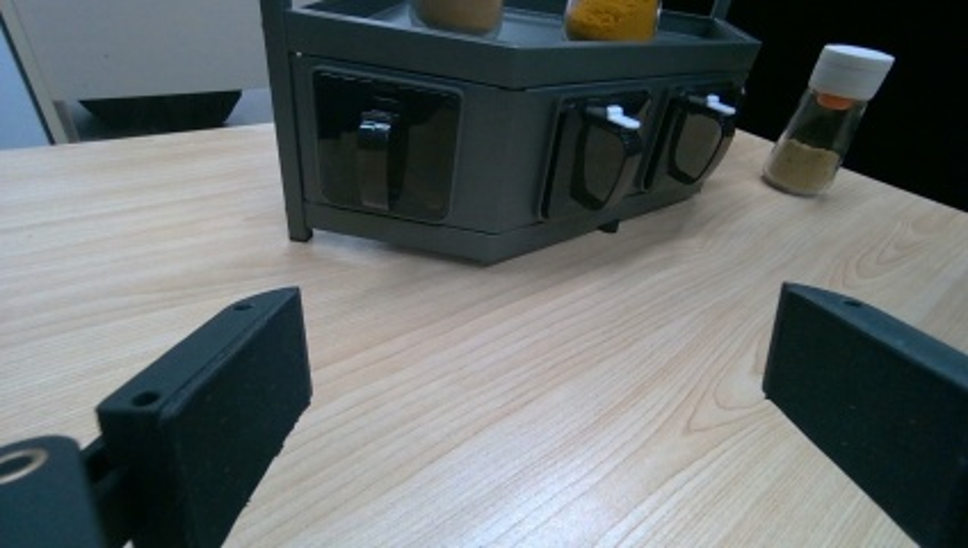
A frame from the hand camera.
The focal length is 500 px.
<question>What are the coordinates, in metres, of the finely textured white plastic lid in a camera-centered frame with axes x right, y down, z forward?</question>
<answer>(0.375, -0.212, 0.502)</answer>
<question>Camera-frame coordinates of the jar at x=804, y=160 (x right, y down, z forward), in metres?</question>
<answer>(0.368, -0.131, 0.565)</answer>
